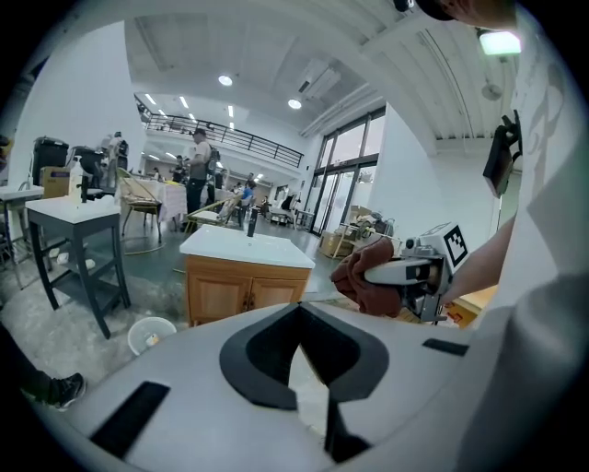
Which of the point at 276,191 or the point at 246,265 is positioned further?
the point at 276,191

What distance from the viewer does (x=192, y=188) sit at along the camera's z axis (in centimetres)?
176.6

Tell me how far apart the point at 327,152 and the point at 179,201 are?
5.566m

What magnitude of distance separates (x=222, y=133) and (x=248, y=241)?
661.9cm

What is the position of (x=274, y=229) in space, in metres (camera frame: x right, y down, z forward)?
(-0.683, -0.181, 4.262)

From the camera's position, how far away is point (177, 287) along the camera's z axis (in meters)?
0.794

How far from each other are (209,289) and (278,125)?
7348 mm

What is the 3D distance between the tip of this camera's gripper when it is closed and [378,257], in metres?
0.112

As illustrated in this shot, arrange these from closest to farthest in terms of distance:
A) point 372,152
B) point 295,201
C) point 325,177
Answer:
point 372,152
point 325,177
point 295,201

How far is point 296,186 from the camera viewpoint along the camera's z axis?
6179 millimetres

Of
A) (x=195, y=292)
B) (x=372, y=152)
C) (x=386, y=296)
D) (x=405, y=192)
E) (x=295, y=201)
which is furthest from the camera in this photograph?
(x=295, y=201)

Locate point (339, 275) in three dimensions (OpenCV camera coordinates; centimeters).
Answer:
(6.7, 6.4, 21.0)

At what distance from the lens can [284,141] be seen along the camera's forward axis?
5860 mm

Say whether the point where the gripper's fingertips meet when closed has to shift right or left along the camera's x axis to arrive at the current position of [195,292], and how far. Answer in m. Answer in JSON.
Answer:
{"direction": "left", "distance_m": 0.453}

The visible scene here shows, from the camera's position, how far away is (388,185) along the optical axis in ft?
8.121

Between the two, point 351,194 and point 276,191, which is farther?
point 276,191

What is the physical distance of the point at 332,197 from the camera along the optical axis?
14.982 feet

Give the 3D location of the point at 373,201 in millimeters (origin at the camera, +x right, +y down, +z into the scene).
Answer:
(1668, -733, 2786)

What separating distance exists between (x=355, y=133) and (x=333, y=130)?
1.467 metres

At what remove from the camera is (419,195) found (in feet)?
6.275

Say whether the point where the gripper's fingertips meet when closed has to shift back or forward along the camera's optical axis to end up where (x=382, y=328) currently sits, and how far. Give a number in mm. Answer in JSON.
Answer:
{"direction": "back", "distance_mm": 54}

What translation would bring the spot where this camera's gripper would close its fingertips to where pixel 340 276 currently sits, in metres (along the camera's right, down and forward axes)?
(0.060, 0.011, 0.099)

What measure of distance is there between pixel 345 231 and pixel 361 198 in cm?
141.3

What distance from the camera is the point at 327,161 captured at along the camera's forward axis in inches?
202.06

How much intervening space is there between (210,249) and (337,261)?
2519 millimetres

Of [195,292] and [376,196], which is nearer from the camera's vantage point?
[195,292]

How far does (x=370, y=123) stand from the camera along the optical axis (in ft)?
11.056
